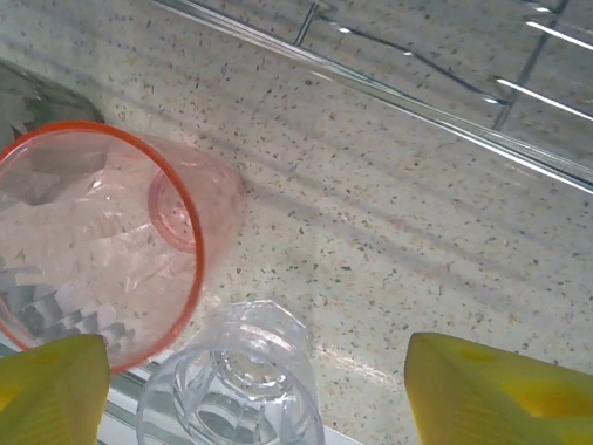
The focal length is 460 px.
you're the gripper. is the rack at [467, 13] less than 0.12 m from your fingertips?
no
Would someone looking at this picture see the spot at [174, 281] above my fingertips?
yes
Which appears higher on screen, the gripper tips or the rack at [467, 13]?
the rack at [467, 13]
